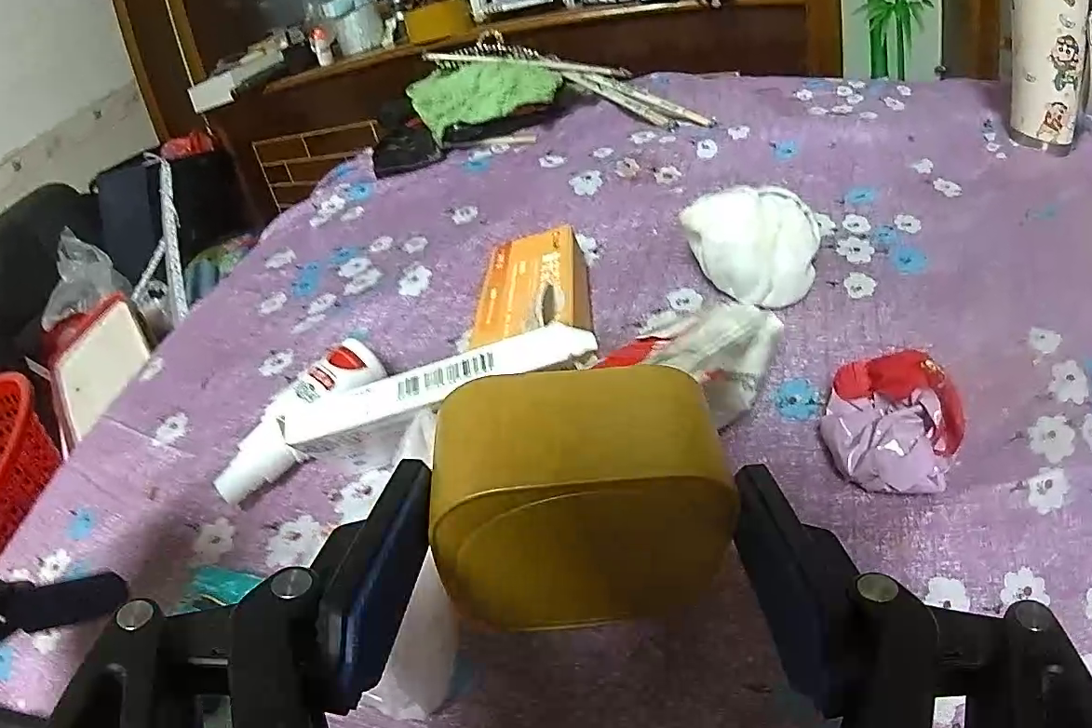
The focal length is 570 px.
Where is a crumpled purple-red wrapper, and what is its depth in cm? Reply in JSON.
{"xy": [893, 420], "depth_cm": 17.6}
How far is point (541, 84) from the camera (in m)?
0.518
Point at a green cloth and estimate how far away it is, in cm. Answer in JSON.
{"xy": [488, 89], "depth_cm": 52.0}
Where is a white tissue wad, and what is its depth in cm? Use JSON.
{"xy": [753, 243], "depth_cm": 25.8}
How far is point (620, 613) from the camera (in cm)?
11.7
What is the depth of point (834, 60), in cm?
69.3
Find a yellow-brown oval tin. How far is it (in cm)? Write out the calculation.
Position in the image: (581, 499)
Opposite edges: (429, 512), (733, 483)
Apparent span = sqrt((733 - 429)**2 + (512 - 483)**2) = 305 px
True span ~ 5.5 cm
Distance = focal length * true span / apparent span = 570 * 5.5 / 305 = 10.3 cm
